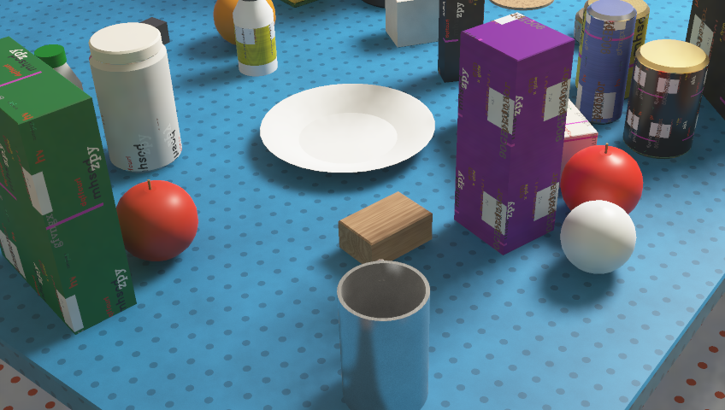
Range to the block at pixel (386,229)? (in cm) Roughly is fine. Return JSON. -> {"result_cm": 88}
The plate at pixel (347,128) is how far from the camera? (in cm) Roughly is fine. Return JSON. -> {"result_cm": 109}
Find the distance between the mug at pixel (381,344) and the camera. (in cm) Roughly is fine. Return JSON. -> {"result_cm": 68}
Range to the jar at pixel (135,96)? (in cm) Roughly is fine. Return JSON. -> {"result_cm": 97}
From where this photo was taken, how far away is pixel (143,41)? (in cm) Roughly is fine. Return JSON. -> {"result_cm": 96}
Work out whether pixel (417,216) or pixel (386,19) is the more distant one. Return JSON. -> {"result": "pixel (386,19)"}
